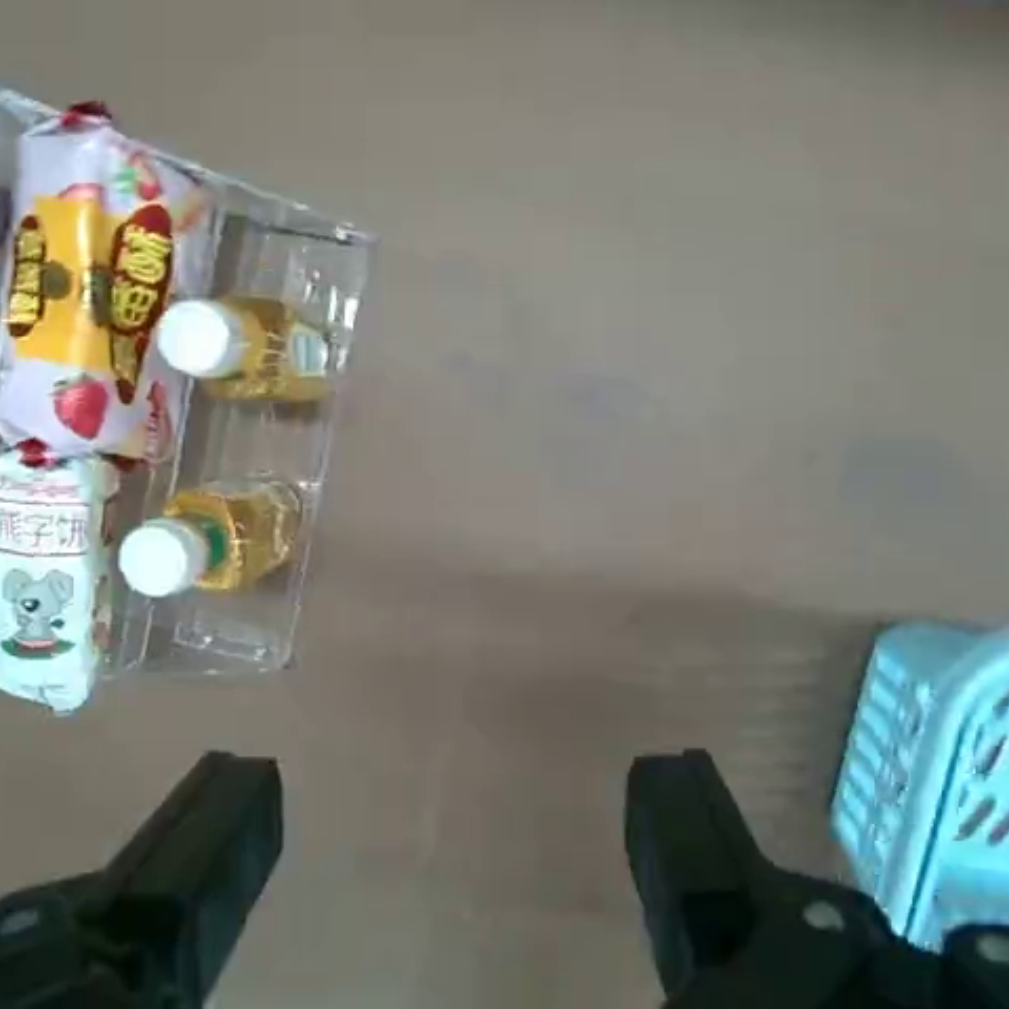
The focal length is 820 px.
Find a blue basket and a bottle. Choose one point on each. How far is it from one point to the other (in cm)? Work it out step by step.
Blue basket: at (1005, 789), depth ≈ 58.0 cm
Bottle: at (221, 537), depth ≈ 47.2 cm
Difference in the image plane ≈ 55.6 cm
Depth difference = 58.0 - 47.2 = 10.8 cm
Distance = sqrt(difference in the image plane^2 + depth difference^2) = sqrt(55.6^2 + 10.8^2) = 56.6 cm
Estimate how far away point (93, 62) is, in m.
0.560
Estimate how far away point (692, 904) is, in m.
0.096
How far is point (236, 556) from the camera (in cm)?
48.5
